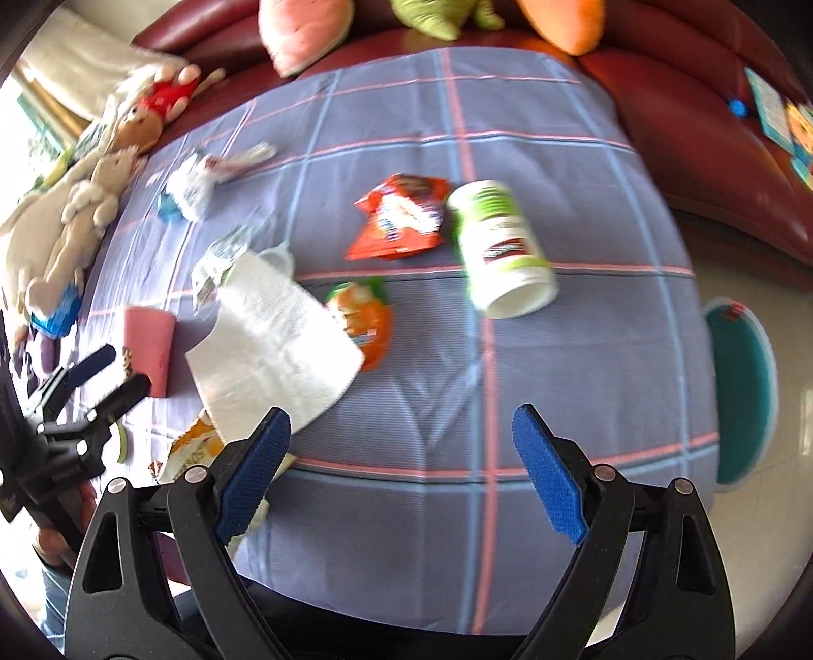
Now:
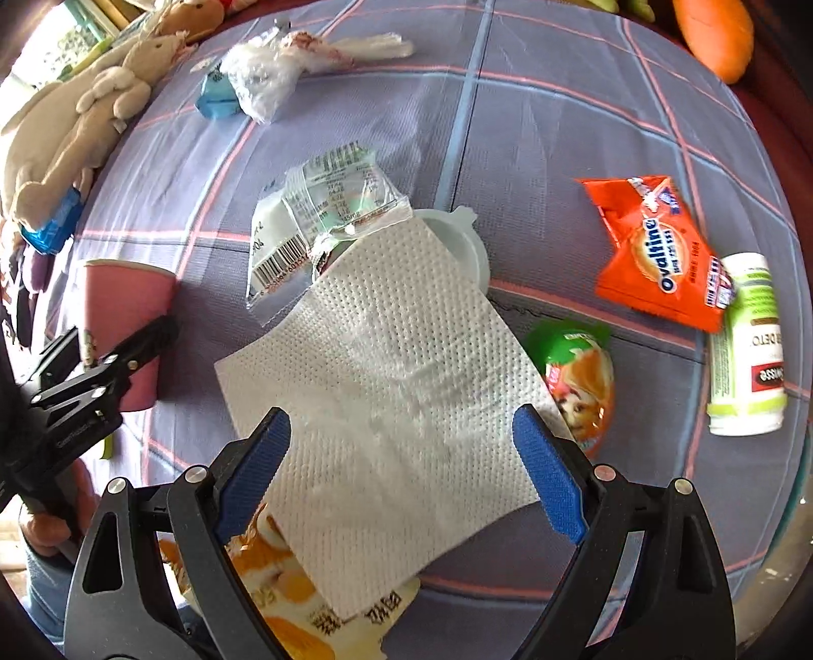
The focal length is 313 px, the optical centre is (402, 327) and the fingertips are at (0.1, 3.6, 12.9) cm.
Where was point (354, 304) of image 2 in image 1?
[238, 302]
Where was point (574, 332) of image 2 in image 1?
[344, 283]
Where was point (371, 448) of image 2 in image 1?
[260, 376]
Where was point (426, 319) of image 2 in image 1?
[265, 297]
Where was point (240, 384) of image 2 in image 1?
[199, 361]
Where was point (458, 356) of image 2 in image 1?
[284, 311]
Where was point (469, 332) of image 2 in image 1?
[285, 297]
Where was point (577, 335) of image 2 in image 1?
[345, 283]
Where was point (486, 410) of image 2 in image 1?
[306, 338]
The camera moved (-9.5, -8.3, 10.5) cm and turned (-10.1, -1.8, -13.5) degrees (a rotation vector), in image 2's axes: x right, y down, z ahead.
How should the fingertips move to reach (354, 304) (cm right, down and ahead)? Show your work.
In image 1: (238, 302)
Lens distortion: too large to triangulate
Estimated depth ≈ 11.4 cm
Right of the camera = (x - centre x) * depth / focal length = (354 - 402) * 11.4 / 313 = -1.7 cm
Down from the camera = (y - centre y) * depth / focal length = (304 - 327) * 11.4 / 313 = -0.8 cm
Offset = (right, down, depth) - fingertips = (-1.7, -0.8, 11.4) - (0.1, 3.6, 12.9) = (-1.8, -4.4, -1.5) cm
Between the fingers? no
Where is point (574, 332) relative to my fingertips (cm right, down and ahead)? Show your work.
In image 1: (344, 283)
Lens distortion: too large to triangulate
Estimated depth ≈ 11.7 cm
Right of the camera ≈ 7.2 cm
Down from the camera ≈ 0.2 cm
Offset = (right, down, depth) - fingertips = (7.2, 0.2, 11.7) - (0.1, 3.6, 12.9) = (7.1, -3.4, -1.2) cm
Between the fingers? no
